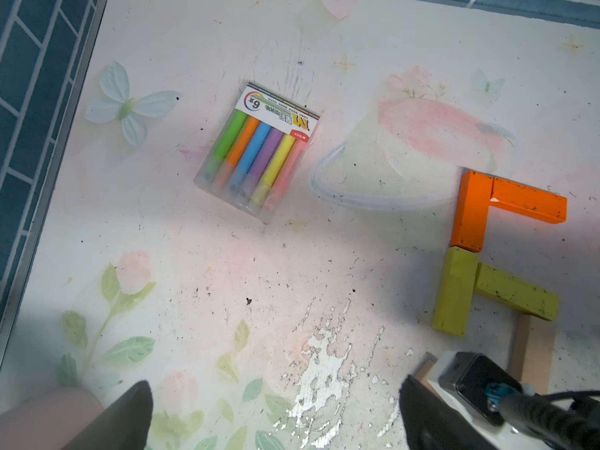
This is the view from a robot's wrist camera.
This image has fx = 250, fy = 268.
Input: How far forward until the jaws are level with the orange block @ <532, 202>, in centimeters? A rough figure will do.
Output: Something like 23 cm.
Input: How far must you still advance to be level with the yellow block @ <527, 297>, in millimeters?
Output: Roughly 161 mm.
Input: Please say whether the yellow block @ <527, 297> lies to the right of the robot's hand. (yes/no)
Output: yes
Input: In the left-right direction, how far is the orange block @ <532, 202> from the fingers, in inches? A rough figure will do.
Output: It's 12 in to the right.
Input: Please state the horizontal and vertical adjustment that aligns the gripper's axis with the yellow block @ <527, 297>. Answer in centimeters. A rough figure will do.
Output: It's 28 cm to the right and 9 cm down in the gripper's frame.
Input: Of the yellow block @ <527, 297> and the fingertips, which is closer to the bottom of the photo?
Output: The fingertips are closer to the bottom edge than the yellow block @ <527, 297>.
